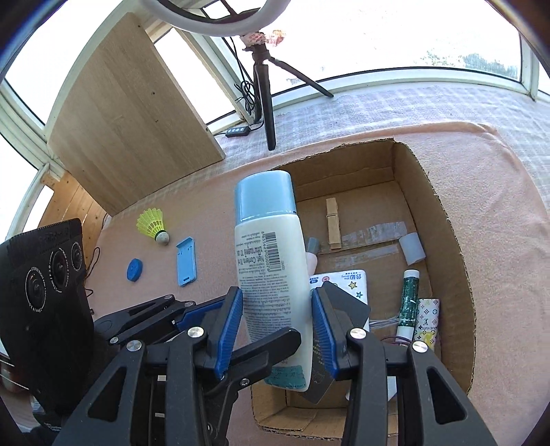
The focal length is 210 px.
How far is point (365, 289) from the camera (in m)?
0.167
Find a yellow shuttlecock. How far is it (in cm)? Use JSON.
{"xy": [150, 223], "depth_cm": 35.6}
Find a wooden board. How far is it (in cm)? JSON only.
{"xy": [129, 133], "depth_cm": 35.6}
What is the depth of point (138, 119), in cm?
32.9
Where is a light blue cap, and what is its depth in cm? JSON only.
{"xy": [264, 194], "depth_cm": 12.5}
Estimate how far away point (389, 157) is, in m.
0.202
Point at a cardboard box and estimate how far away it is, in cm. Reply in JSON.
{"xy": [382, 191], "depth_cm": 22.7}
